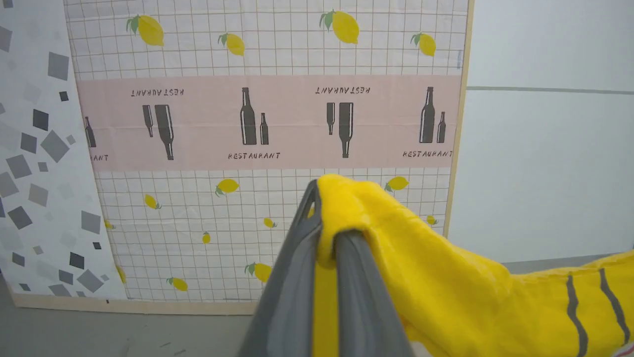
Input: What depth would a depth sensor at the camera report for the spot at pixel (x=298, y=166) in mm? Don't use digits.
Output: eight hundred eighteen millimetres
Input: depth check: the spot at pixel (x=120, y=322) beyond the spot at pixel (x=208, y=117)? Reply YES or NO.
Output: YES
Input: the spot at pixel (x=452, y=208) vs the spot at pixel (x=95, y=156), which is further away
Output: the spot at pixel (x=452, y=208)
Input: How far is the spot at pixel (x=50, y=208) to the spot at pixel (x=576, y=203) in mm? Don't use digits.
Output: two thousand one hundred ninety-two millimetres
